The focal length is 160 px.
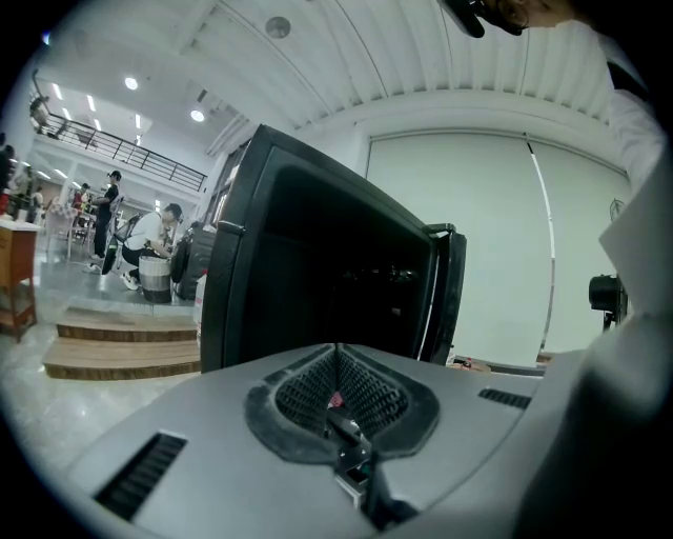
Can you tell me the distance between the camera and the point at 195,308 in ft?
4.005

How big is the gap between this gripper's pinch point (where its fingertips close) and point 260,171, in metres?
0.170

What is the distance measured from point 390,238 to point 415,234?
0.171 ft

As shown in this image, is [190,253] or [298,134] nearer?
[190,253]

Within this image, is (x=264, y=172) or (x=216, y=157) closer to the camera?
(x=264, y=172)

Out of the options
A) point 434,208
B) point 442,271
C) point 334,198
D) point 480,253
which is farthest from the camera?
point 434,208

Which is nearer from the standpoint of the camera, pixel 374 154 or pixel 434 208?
pixel 434 208

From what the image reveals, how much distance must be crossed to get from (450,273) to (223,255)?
1.268 feet

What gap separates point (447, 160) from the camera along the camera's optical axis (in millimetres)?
1288

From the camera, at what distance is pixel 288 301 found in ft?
1.603

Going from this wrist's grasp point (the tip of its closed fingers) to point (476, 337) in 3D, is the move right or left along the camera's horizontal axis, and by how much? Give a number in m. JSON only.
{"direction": "right", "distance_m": 1.138}

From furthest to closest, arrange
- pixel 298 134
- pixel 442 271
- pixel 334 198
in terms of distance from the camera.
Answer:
pixel 298 134 → pixel 442 271 → pixel 334 198

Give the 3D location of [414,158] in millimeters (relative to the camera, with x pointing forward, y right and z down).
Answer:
(1457, 876, -1194)

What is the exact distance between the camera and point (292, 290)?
495 millimetres

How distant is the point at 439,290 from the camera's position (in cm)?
31.9

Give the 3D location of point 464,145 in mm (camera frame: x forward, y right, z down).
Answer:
(1210, 1417, -1330)

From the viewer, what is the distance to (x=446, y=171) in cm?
128.2

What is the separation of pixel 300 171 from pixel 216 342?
195mm

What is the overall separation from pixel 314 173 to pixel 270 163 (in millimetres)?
52

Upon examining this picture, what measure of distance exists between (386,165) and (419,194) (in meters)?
0.545

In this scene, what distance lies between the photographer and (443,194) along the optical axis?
1.275 m

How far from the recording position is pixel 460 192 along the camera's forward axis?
1199 millimetres

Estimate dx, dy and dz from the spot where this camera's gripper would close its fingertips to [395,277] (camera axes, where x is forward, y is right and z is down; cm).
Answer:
(24.6, 13.2, -2.7)

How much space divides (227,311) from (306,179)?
162mm

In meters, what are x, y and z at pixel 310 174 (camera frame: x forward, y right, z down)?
(0.167, -0.029, -0.106)

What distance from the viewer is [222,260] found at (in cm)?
12.3

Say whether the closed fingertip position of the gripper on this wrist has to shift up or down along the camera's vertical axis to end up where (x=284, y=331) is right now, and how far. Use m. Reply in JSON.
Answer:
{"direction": "down", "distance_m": 0.159}
